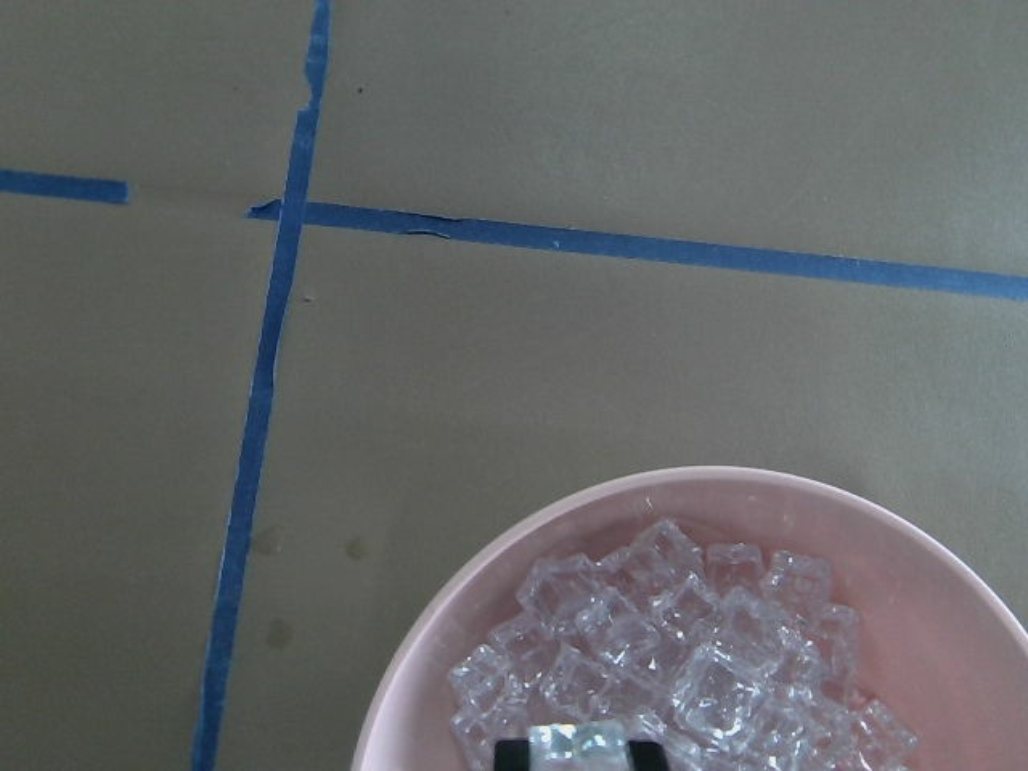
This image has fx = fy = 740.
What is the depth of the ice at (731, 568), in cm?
26.4
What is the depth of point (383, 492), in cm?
30.5
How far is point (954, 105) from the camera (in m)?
0.328
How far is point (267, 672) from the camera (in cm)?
29.6
